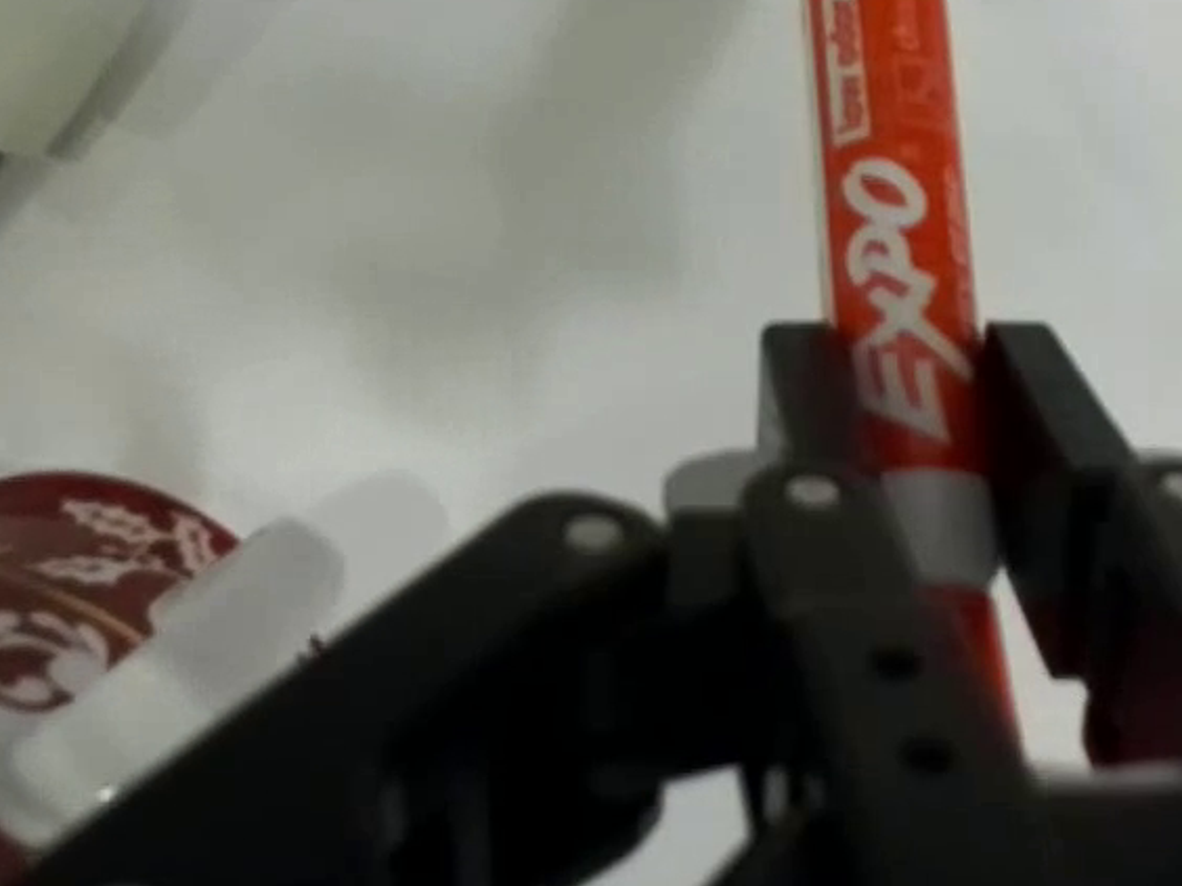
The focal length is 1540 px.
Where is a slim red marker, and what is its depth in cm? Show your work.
Location: (887, 145)
Endpoints: (826, 288), (970, 274)
Apparent size = √((970 − 826)² + (288 − 274)²) = 145 px
True size ≈ 1.6 cm
Depth = focal length × true size / apparent size = 1540 × 1.6 / 145 = 17.0 cm
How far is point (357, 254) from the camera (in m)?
0.23
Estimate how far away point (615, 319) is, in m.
0.23
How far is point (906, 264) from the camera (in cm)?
16.8
